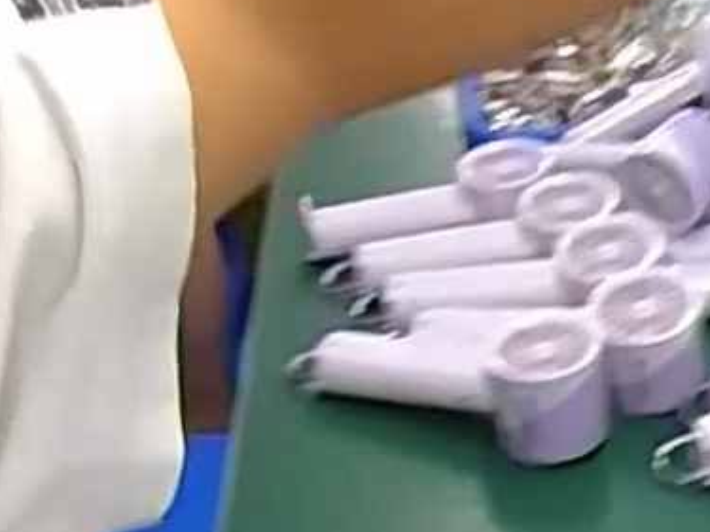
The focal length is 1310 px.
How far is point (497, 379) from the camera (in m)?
0.74
